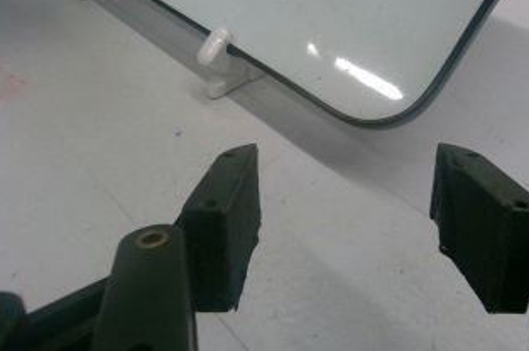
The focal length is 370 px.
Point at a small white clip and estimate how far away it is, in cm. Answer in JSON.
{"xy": [217, 46], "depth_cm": 19.5}
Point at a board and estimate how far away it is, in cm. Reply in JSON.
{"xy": [396, 108], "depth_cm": 15.7}
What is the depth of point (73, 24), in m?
0.264
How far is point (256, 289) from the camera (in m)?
0.145
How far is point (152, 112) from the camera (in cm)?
20.8
